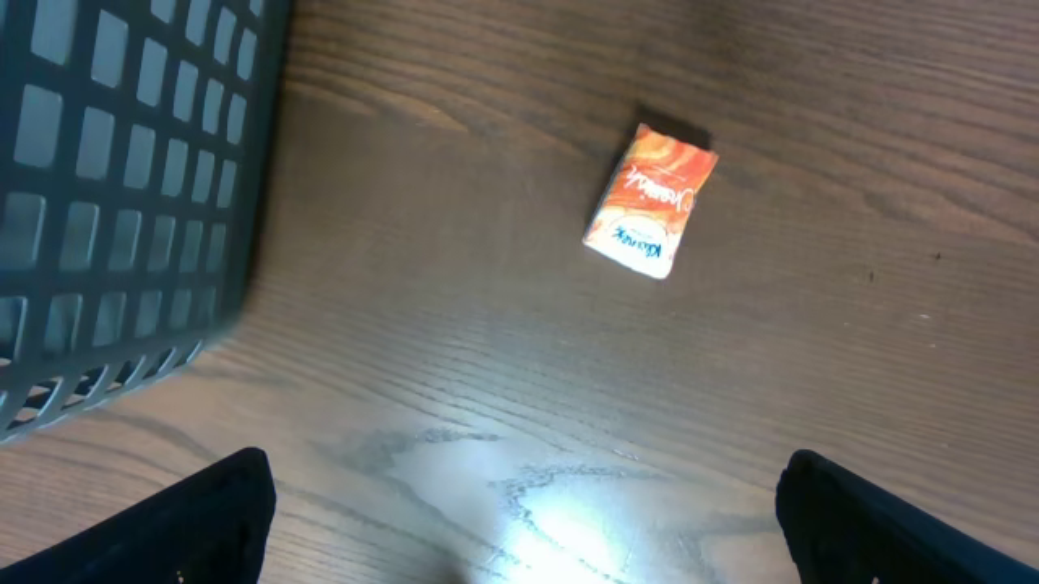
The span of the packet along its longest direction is seven centimetres.
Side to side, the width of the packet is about five centimetres.
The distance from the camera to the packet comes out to twenty-nine centimetres.
